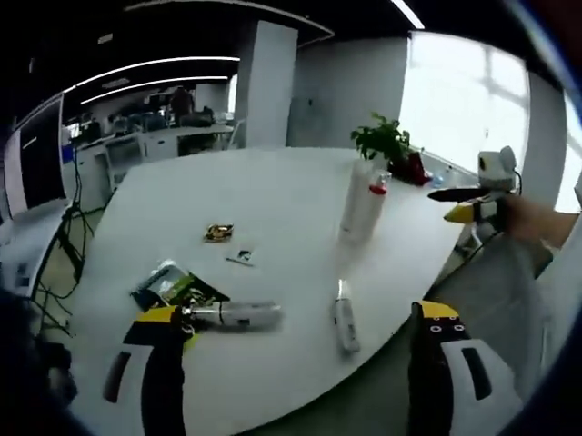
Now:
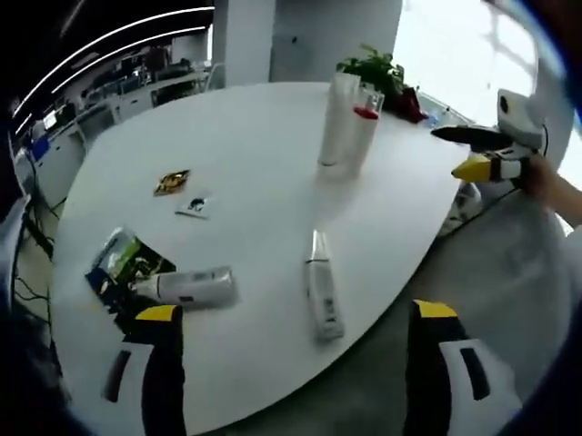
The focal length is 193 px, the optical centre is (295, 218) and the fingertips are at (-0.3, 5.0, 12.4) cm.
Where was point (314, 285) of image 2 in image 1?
[340, 316]
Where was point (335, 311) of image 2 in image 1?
[354, 332]
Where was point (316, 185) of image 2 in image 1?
[339, 246]
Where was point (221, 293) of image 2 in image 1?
[271, 319]
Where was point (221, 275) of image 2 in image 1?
[273, 306]
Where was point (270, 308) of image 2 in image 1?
[307, 332]
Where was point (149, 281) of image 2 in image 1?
[210, 307]
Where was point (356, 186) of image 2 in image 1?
[369, 247]
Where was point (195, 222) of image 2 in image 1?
[244, 268]
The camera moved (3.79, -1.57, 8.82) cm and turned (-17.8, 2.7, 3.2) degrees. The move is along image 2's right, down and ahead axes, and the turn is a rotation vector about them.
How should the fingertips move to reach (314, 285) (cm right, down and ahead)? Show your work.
Same point in image 1: (340, 316)
Lens distortion: too large to triangulate
Depth by eye: about 18.2 cm
Right of the camera: about 1.9 cm
Down from the camera: about 6.7 cm
Offset = (right, down, depth) - fingertips = (1.9, 6.7, 18.2) - (-0.3, 5.0, 12.4) = (2.2, 1.7, 5.8) cm
Between the fingers? no
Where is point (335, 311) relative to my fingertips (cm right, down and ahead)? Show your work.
Same point in image 1: (354, 332)
Lens distortion: too large to triangulate
Depth by eye: about 16.3 cm
Right of the camera: about 3.7 cm
Down from the camera: about 8.7 cm
Offset = (right, down, depth) - fingertips = (3.7, 8.7, 16.3) - (-0.3, 5.0, 12.4) = (4.0, 3.7, 3.9) cm
Between the fingers? no
